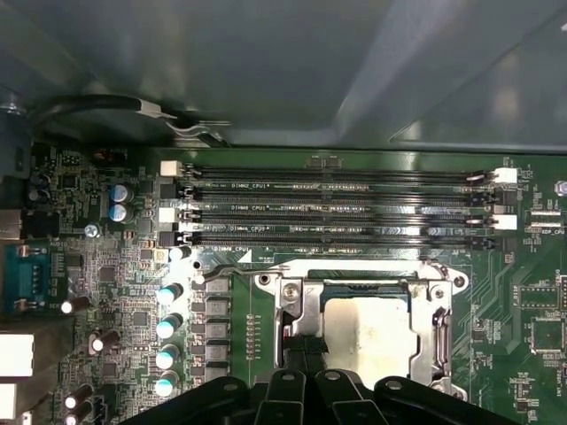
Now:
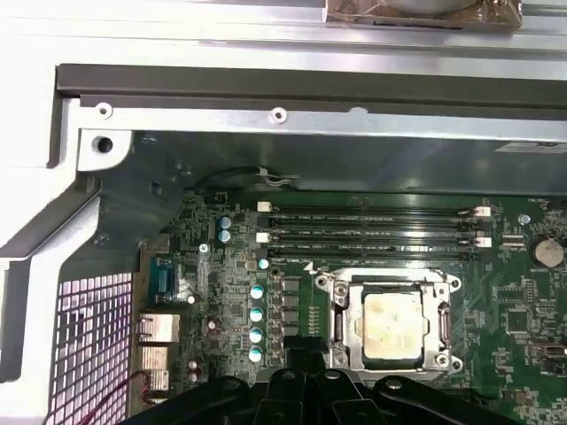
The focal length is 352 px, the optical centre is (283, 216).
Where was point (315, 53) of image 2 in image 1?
out of view
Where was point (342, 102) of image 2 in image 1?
out of view
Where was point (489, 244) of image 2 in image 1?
[511, 225]
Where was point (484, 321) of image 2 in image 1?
[499, 336]
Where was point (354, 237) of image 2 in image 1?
[313, 215]
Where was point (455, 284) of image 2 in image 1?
[460, 283]
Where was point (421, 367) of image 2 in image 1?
hidden
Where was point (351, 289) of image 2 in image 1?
[305, 291]
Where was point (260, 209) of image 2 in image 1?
[164, 172]
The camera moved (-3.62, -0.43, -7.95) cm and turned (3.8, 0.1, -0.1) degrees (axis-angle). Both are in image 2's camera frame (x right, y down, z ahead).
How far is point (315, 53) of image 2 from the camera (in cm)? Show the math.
In image 1: out of view, so can't triangulate
Estimated depth ≈ 28.9 cm
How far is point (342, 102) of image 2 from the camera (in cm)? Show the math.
In image 1: out of view, so can't triangulate
Estimated depth ≈ 10.2 cm
